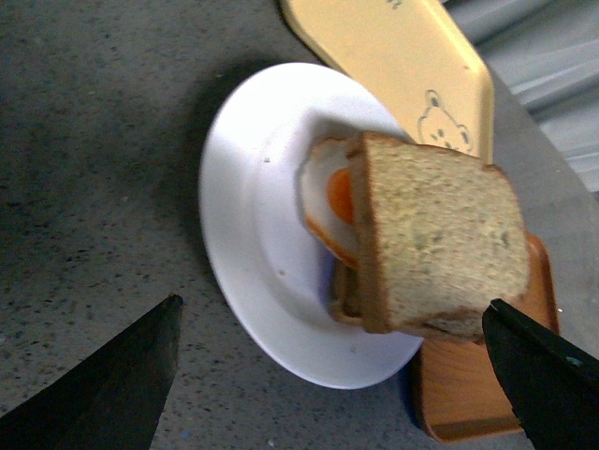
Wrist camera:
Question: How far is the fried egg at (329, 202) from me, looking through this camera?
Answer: 0.241 metres

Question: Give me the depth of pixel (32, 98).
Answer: 0.163 metres

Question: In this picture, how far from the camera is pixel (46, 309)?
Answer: 0.150 metres

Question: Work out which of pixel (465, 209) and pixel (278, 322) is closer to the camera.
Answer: pixel (278, 322)

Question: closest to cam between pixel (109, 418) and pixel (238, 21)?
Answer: pixel (109, 418)

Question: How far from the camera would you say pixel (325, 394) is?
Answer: 0.232 metres

